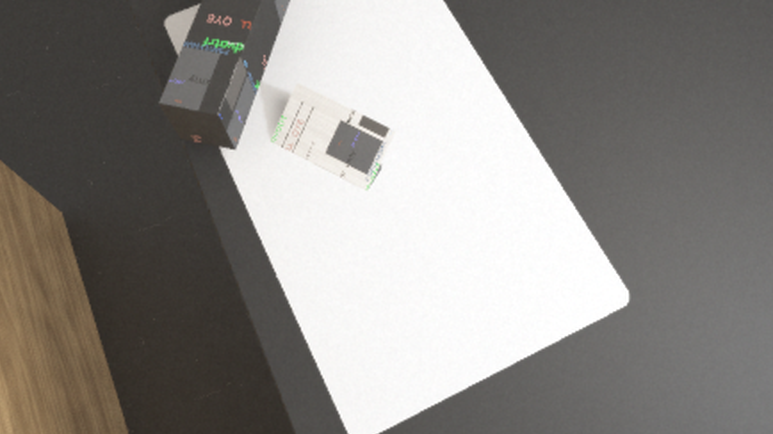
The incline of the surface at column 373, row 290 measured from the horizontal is 0 deg.
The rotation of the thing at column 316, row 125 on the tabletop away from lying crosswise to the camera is 30 deg.
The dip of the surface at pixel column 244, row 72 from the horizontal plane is 89 deg.
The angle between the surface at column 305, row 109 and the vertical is 64 deg.
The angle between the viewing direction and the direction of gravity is 23 deg.
